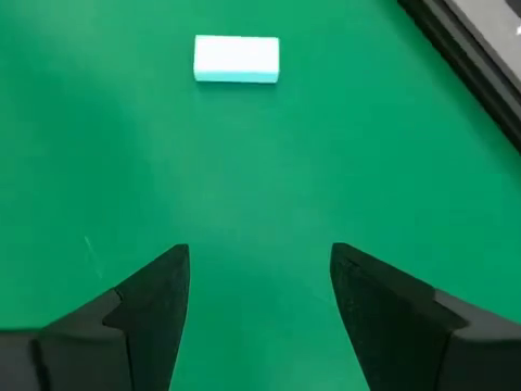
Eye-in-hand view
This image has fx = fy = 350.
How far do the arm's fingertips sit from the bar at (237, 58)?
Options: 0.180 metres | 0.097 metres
0.180 metres
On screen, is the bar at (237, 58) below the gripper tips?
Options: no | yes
no
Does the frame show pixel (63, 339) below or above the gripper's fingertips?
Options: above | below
below
